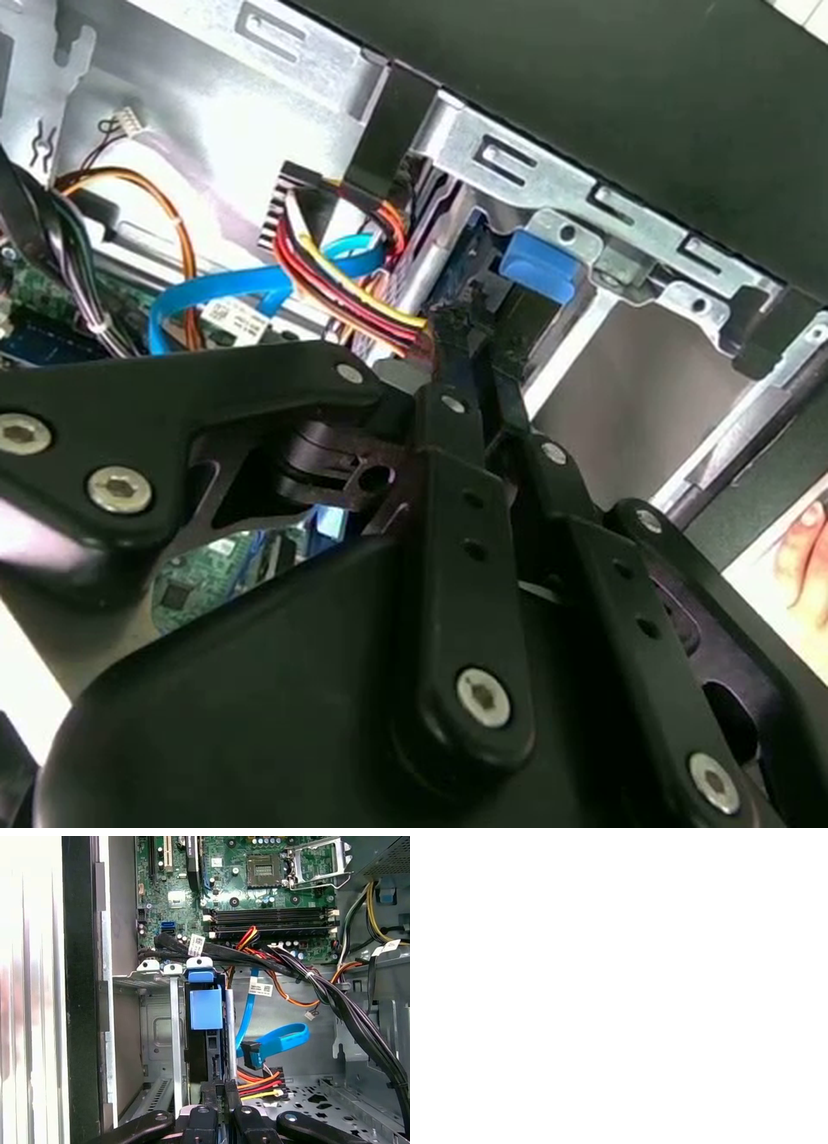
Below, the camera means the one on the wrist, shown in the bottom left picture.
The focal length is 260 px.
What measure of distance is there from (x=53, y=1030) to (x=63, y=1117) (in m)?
0.112

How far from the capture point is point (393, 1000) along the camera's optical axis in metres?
0.222

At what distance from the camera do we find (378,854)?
0.802ft

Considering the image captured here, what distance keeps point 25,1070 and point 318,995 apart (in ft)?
1.199

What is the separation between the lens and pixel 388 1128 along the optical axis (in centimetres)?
19.2

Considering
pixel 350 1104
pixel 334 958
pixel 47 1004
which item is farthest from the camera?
pixel 47 1004

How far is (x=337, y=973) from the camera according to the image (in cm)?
28.7

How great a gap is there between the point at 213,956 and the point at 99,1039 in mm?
128

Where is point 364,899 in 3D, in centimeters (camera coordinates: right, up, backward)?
(19.3, 11.1, -30.1)

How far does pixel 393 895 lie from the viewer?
1.050 ft

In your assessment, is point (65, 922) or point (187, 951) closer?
point (65, 922)

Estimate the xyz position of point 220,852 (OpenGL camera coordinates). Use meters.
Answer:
(0.021, 0.174, -0.315)

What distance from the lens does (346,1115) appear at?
0.233 metres

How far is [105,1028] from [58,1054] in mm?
219

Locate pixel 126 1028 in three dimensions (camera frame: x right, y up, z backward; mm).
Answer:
(-79, -37, -258)

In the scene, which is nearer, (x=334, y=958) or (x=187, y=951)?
(x=187, y=951)

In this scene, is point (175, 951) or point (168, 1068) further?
point (168, 1068)

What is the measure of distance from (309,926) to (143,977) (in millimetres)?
216

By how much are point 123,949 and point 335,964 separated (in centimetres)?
24.9

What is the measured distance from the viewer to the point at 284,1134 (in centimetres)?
9.9

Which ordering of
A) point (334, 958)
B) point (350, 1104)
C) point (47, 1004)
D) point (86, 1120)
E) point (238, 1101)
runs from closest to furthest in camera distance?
1. point (238, 1101)
2. point (86, 1120)
3. point (350, 1104)
4. point (334, 958)
5. point (47, 1004)

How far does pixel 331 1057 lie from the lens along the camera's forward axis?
1.055ft

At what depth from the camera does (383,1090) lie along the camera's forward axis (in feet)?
0.802
